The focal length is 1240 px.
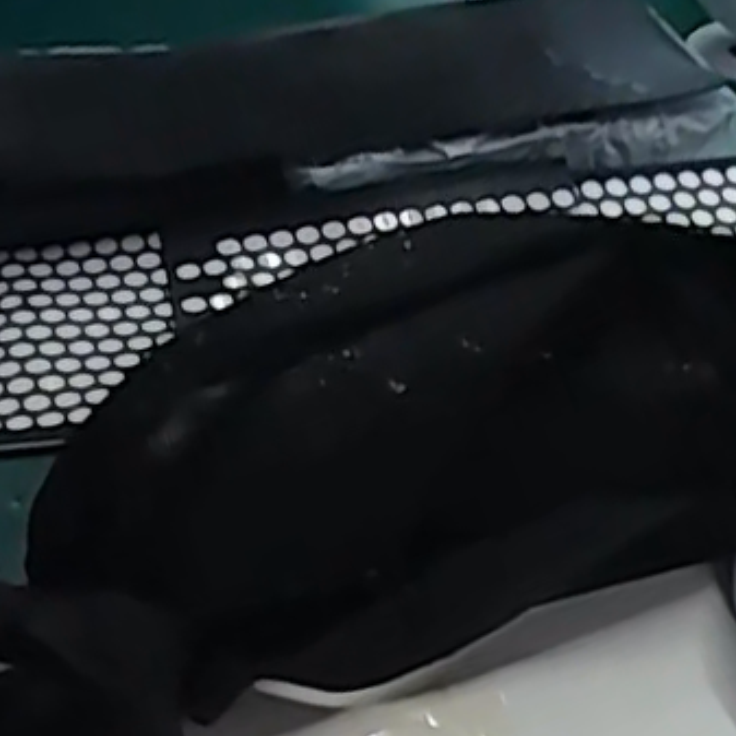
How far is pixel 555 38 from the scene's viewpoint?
2.024 ft

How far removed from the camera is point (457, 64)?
613 mm

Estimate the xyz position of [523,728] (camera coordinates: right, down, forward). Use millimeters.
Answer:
(45, 105, 350)

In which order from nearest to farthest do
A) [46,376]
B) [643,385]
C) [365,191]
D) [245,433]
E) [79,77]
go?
[245,433], [643,385], [46,376], [365,191], [79,77]

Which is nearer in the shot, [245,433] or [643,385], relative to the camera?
[245,433]

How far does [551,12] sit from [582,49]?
2.6 cm

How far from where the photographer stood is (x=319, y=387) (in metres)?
0.349

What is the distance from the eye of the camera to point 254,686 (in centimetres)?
34.6

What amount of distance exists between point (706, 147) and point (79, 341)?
29.8cm

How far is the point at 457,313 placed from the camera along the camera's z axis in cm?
36.2

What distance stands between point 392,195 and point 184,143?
0.301ft

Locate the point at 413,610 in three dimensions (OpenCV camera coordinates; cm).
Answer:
(1.4, 7.2, 36.3)

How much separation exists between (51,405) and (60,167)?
0.131 metres

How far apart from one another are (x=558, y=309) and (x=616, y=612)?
99 millimetres

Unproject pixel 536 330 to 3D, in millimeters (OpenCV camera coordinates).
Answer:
(50, -11, 372)

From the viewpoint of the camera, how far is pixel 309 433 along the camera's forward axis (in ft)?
1.141

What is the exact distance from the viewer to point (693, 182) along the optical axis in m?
0.566

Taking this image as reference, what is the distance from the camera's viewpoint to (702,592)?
15.41 inches

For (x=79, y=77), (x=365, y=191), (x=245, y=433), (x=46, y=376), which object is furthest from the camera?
(x=79, y=77)

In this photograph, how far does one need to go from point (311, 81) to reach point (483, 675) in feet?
1.074

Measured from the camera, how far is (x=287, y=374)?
34.5cm

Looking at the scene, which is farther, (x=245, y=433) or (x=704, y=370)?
(x=704, y=370)

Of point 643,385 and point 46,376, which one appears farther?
point 46,376
